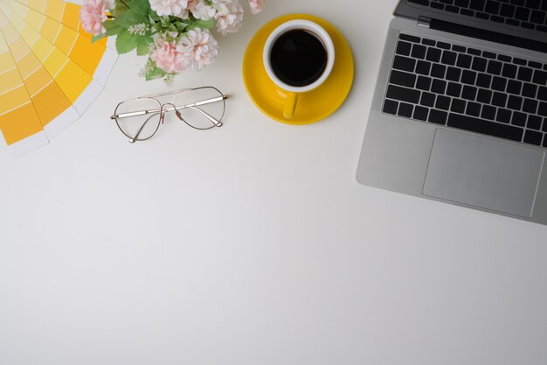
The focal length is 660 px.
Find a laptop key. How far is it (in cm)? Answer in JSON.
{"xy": [484, 127], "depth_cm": 80.0}
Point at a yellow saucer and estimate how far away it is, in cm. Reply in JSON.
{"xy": [308, 100], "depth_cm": 81.1}
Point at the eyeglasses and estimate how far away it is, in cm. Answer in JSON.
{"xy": [183, 107], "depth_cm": 82.2}
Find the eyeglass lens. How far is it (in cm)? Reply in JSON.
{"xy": [203, 108], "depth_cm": 82.3}
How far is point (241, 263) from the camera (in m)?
0.824
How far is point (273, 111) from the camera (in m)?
0.809
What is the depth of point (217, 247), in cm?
82.6
